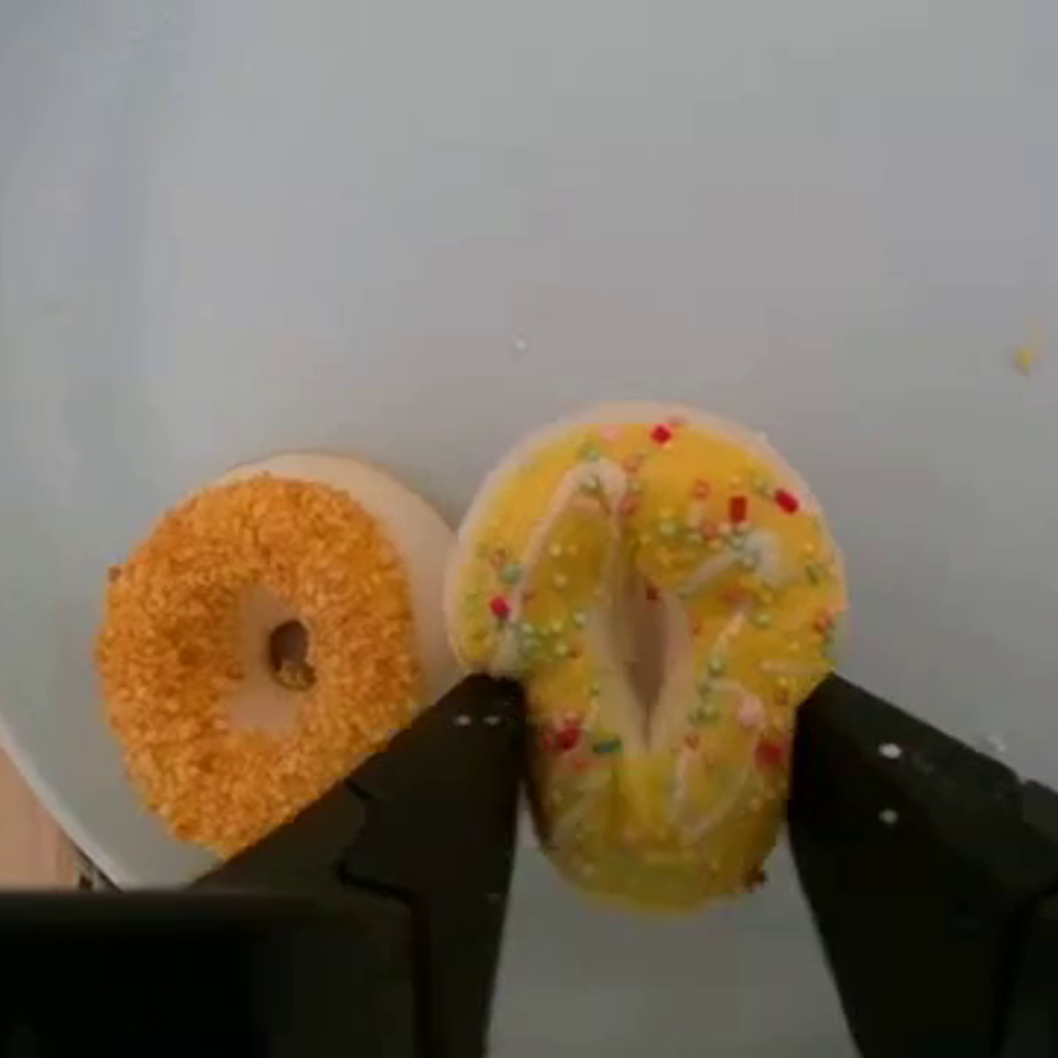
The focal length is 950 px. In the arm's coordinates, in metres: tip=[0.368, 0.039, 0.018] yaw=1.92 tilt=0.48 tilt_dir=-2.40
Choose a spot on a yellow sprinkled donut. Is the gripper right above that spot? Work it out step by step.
Yellow sprinkled donut: at (639, 636)
Spot straight below the gripper: (650, 696)
Offset right in the picture ≈ 0.001 m
Offset up in the picture ≈ 0.007 m
Picture right, in the arm's axes = (cos(yaw), sin(yaw)) = (cos(1.92), sin(1.92)) = (-0.342, 0.940)
Picture up, in the arm's axes = (-sin(yaw), cos(yaw)) = (-0.940, -0.342)
Move = offset right · picture right + offset up · picture up = 0.001 · (-0.342, 0.940) + 0.007 · (-0.940, -0.342) = (-0.007, -0.001) m
New position = tip + move = (0.368, 0.039) + (-0.007, -0.001) = (0.361, 0.038) m
Length of the move = √((-0.007)² + (-0.001)²) = 0.007 m
Lined up (within 0.02 m)? 0.007 < 0.02, so yes
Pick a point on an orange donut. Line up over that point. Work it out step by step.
Orange donut: at (265, 653)
Spot straight below the gripper: (650, 696)
Offset right in the picture ≈ -0.042 m
Offset up in the picture ≈ 0.005 m
Picture right, in the arm's axes = (cos(yaw), sin(yaw)) = (cos(1.92), sin(1.92)) = (-0.342, 0.940)
Picture up, in the arm's axes = (-sin(yaw), cos(yaw)) = (-0.940, -0.342)
Move = offset right · picture right + offset up · picture up = -0.042 · (-0.342, 0.940) + 0.005 · (-0.940, -0.342) = (0.010, -0.041) m
New position = tip + move = (0.368, 0.039) + (0.010, -0.041) = (0.378, -0.002) m
Length of the move = √(0.010² + (-0.041)²) = 0.042 m
Lined up to begin with (within 0.02 m)? 0.042 ≥ 0.02, so no
